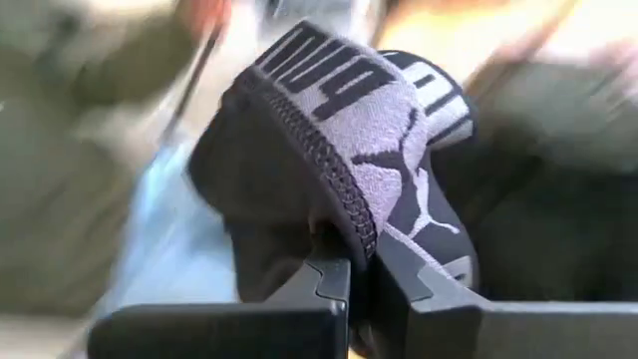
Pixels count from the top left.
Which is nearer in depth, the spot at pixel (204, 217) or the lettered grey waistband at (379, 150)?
lettered grey waistband at (379, 150)
